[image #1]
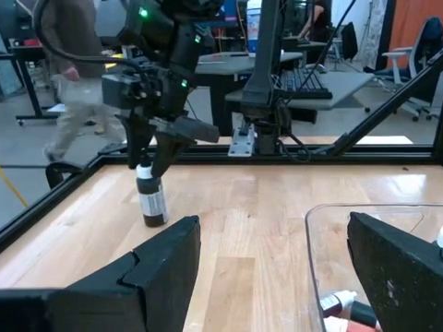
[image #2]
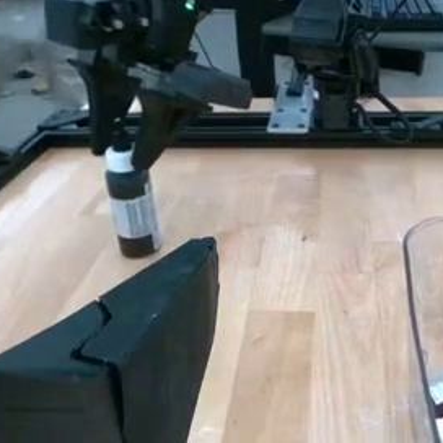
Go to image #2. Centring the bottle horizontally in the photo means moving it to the right.
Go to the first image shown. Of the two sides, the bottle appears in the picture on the left.
